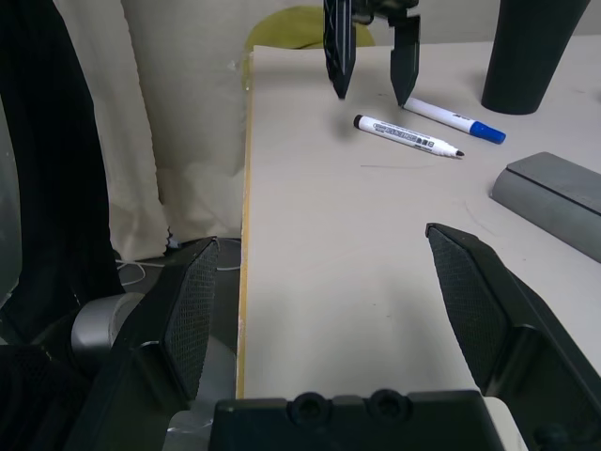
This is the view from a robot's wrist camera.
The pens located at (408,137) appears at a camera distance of thirty-six centimetres.
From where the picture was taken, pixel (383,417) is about six centimetres away.
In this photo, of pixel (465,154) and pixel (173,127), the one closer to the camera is pixel (465,154).
